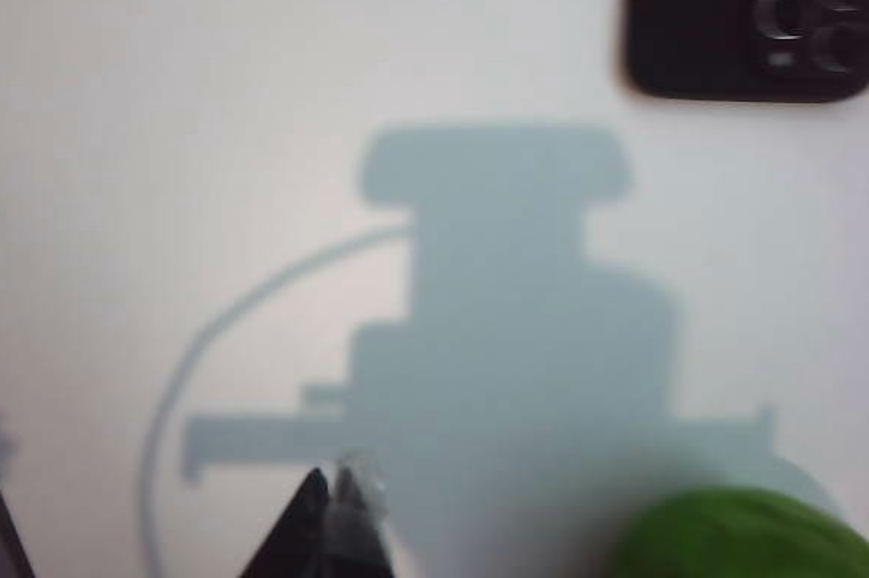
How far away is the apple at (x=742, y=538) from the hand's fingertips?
Something like 12.9 centimeters.
